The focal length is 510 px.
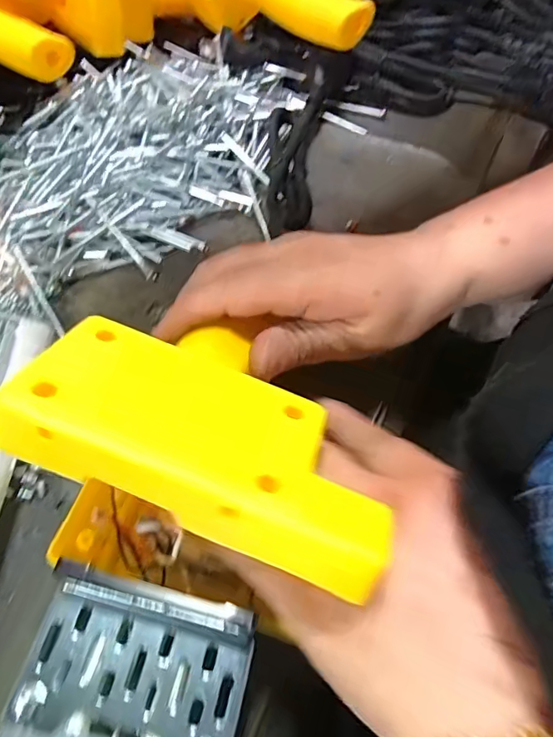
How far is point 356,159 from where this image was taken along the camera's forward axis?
36.5cm

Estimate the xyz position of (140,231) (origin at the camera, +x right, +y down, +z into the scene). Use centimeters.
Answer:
(-8.8, -8.9, 32.2)

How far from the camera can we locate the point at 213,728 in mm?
175

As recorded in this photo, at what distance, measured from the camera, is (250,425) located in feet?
0.573

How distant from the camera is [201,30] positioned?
411 mm

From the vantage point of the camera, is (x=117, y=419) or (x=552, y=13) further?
(x=552, y=13)

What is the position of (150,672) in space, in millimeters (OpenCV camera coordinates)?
(-44, 105, 181)

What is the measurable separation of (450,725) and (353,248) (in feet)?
0.563

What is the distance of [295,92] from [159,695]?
40.9 centimetres

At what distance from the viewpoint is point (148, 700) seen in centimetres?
17.7

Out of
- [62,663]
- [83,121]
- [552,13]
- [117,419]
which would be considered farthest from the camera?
[552,13]

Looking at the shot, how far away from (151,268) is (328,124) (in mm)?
185

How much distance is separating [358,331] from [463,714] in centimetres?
14.0

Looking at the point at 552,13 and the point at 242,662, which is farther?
the point at 552,13

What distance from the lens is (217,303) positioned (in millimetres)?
216

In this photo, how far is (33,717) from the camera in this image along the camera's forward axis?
0.560ft

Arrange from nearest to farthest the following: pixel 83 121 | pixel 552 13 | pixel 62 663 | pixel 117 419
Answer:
1. pixel 117 419
2. pixel 62 663
3. pixel 83 121
4. pixel 552 13

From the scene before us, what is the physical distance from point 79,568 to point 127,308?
0.516 feet

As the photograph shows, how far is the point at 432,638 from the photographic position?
0.156 metres

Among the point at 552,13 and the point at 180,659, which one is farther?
the point at 552,13

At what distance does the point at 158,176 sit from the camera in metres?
0.335

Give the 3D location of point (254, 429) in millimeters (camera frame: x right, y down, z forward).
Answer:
(-8, 20, 173)

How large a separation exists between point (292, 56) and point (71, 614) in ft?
1.376
